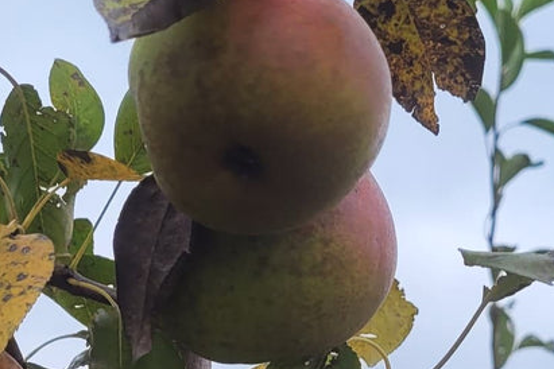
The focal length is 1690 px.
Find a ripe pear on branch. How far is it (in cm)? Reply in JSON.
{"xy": [262, 104], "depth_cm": 43.4}
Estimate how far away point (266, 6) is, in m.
0.44
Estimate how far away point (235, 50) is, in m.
0.44
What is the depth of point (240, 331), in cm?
47.5
